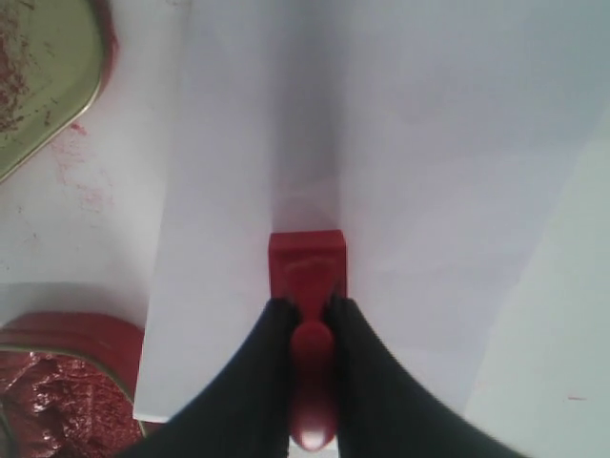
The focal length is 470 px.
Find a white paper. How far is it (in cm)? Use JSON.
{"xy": [422, 128], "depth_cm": 13.2}
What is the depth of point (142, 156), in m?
0.16
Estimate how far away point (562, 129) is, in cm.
12.4
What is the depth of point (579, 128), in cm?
12.3
